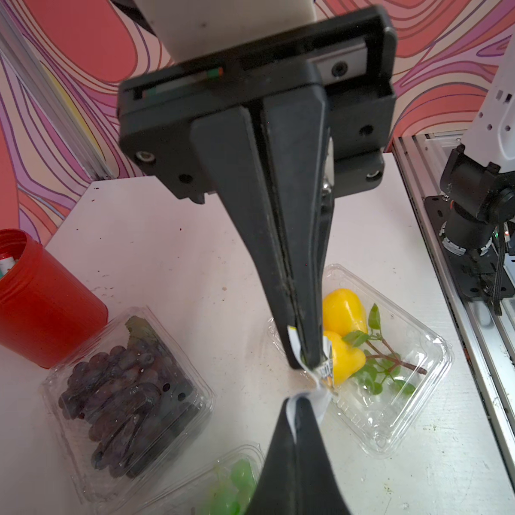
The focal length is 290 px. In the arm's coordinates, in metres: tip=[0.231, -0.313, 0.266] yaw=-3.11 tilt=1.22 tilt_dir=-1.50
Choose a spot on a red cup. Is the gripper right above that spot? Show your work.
Red cup: at (37, 312)
Where the gripper would land: (325, 496)
Error right in the image: about -0.328 m
Error up in the image: about 0.156 m
Image right, in the arm's axes = (cos(yaw), sin(yaw)) = (cos(-3.11), sin(-3.11)) = (-1.000, -0.032)
Image up, in the arm's axes = (-sin(yaw), cos(yaw)) = (0.032, -1.000)
Move = error right * image right + error up * image up = -0.328 * (-1.000, -0.032) + 0.156 * (0.032, -1.000) = (0.333, -0.146) m
Target = tip + move = (0.231, -0.313) + (0.333, -0.146) = (0.564, -0.459) m
Length of the move = sqrt(0.333^2 + (-0.146)^2) = 0.364 m
Lined up (within 0.02 m)? 0.364 >= 0.02, so no
